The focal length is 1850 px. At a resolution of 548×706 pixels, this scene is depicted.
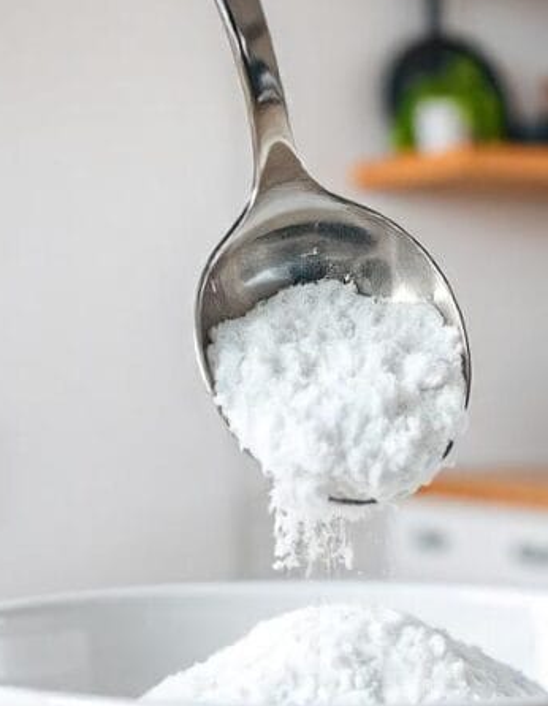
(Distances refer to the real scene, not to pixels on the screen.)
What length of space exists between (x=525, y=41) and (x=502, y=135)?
1.00 ft

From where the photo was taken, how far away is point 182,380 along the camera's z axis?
11.1 ft

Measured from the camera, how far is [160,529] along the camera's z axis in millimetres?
3344

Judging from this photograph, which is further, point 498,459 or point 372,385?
point 498,459

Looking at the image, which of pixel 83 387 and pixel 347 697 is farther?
pixel 83 387

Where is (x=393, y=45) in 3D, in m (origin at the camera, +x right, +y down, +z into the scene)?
(0.23, -0.59, 3.62)

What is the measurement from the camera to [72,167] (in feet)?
10.9

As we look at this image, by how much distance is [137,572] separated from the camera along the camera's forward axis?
3335 mm

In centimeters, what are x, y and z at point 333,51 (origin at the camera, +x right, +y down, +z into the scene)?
(11, -57, 356)

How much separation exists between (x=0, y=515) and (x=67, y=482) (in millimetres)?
136

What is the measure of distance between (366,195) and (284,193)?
9.03ft

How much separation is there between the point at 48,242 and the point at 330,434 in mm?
2573

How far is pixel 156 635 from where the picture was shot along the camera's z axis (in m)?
0.80

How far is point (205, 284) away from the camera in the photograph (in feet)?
2.91

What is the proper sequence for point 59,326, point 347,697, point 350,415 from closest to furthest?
point 347,697 → point 350,415 → point 59,326

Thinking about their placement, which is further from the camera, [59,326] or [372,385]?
[59,326]

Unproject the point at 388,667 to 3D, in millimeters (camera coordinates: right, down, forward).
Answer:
(38, 104, 606)

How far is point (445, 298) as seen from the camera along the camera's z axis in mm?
904

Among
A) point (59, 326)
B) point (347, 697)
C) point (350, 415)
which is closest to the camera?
point (347, 697)

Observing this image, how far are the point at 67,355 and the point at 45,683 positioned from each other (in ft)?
8.38

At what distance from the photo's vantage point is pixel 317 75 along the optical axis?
354 cm

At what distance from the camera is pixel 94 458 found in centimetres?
330

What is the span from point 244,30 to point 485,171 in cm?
249
